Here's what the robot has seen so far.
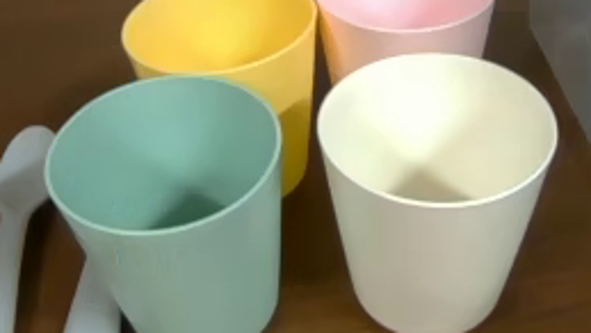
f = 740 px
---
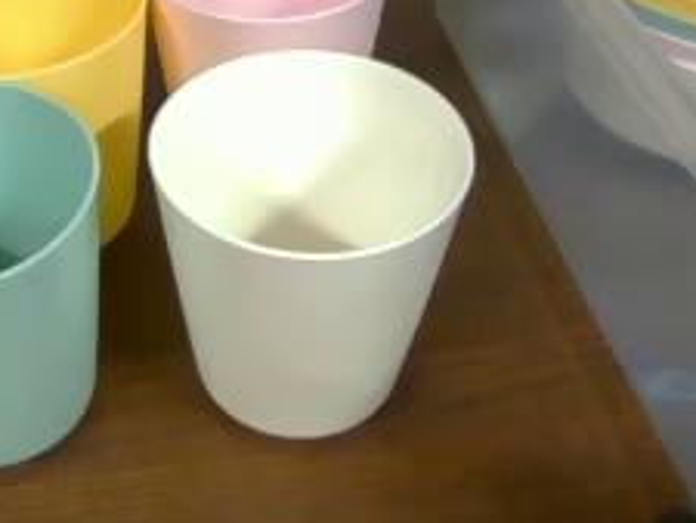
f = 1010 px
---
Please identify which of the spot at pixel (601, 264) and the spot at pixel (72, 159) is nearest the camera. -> The spot at pixel (72, 159).
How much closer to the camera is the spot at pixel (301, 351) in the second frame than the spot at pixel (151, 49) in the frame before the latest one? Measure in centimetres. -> 6.6 cm.
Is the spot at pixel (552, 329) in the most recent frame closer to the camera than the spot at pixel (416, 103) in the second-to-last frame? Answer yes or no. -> No.
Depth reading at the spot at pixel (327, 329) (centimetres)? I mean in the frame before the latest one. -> 28.2 cm.
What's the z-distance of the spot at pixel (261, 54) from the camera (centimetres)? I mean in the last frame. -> 28.2 cm.
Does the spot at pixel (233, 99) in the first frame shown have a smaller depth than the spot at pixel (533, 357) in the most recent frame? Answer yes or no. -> Yes.
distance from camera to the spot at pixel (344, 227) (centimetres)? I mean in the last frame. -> 29.0 cm.
